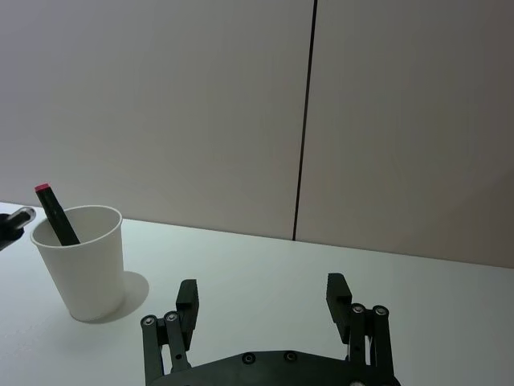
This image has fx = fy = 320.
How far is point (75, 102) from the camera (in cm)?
49.4
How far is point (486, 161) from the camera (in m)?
0.42
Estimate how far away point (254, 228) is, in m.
0.54
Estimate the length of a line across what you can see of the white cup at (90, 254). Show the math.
Real span ~ 12.9 cm
Endpoints: (66, 209), (117, 306)
Span in pixels = sqrt((117 - 66)**2 + (306 - 209)**2) = 110 px
